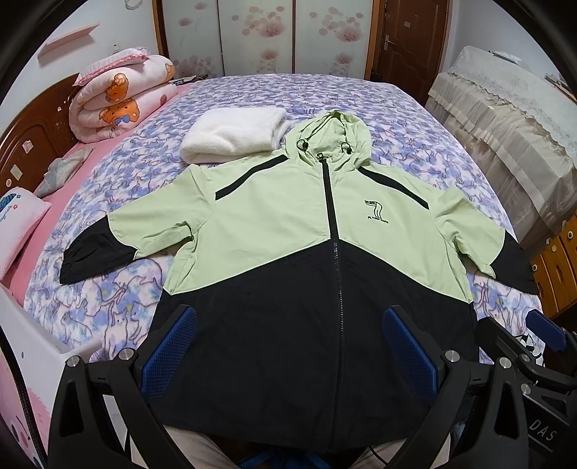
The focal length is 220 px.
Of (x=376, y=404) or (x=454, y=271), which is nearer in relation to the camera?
(x=376, y=404)

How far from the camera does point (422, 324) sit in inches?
10.61

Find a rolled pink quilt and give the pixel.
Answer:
[119,97]

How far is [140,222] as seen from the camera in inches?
16.37

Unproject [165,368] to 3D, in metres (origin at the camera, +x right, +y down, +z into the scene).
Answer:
(-0.051, 0.052, 0.073)

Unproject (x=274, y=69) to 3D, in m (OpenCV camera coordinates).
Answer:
(-0.115, -1.665, 1.625)

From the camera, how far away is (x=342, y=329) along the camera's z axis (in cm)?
27.8

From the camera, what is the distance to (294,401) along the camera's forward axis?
0.219 m

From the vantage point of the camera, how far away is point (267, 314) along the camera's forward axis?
304 millimetres

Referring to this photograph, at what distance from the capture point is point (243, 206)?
16.61 inches

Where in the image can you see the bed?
(415,119)

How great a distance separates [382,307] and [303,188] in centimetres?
27.0

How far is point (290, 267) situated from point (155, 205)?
13.51 inches

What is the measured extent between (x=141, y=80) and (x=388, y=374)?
1.409 meters

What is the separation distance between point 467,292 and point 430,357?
1.147 feet

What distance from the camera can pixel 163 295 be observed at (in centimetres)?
32.0

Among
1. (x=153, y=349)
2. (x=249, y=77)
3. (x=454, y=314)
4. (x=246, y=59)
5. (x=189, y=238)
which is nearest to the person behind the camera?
(x=153, y=349)

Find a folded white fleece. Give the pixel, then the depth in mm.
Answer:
[231,134], 520 mm

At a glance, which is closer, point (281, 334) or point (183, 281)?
point (281, 334)

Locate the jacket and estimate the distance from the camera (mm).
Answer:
(289, 231), 384 mm

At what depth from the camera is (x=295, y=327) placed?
11.34 inches
